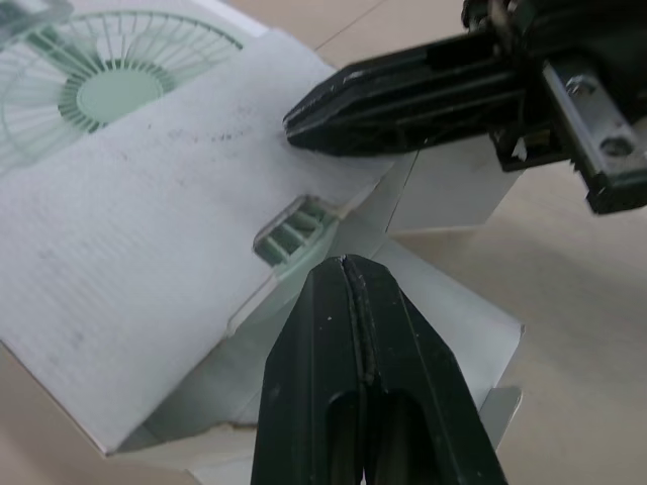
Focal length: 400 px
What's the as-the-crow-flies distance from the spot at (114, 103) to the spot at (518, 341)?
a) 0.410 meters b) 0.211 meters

b)

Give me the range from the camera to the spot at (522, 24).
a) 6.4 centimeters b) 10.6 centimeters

b)

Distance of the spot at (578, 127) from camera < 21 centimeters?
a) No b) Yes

b)

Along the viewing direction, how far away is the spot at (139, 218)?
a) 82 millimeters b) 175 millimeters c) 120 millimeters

c)

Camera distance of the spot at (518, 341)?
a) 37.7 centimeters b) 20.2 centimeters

b)

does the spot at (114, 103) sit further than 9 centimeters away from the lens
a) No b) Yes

b)

